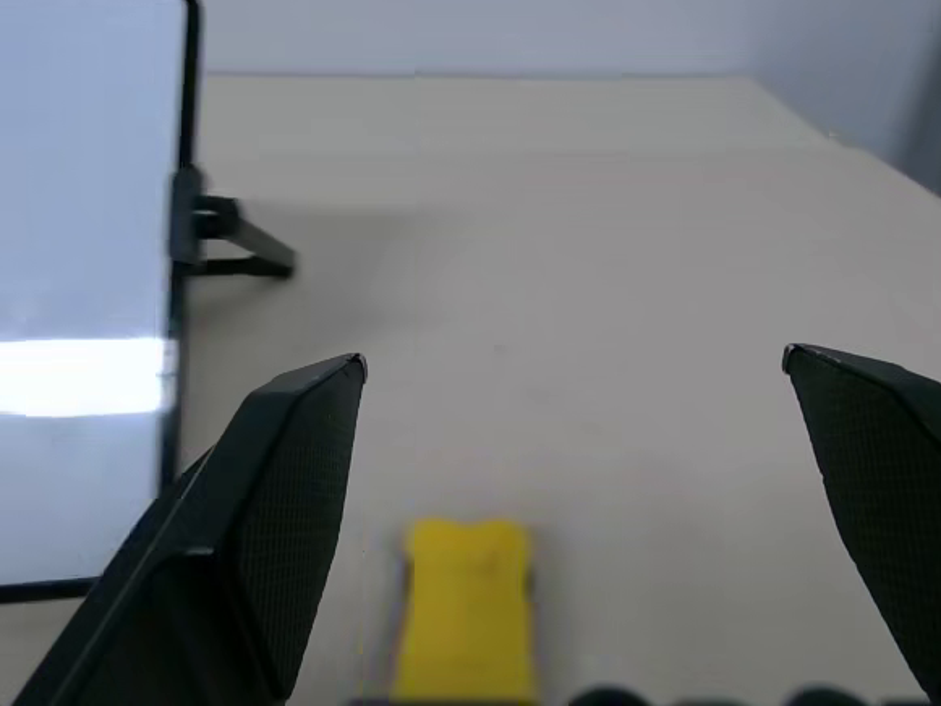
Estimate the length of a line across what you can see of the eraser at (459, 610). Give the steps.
Real span ≈ 3.2 cm
Edge pixels: (406, 609), (531, 613)
Span in the image = √((531 - 406)² + (613 - 609)²) = 125 px
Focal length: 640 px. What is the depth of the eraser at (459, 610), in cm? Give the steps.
Depth = focal length × real span / span in the image = 640 × 3.2 / 125 = 16.4 cm
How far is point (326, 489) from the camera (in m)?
0.084
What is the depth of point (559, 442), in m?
0.226
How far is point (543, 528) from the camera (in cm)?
19.7
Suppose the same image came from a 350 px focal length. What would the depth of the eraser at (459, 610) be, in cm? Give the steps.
Depth = focal length × real span / span in the image = 350 × 3.2 / 125 = 9.0 cm
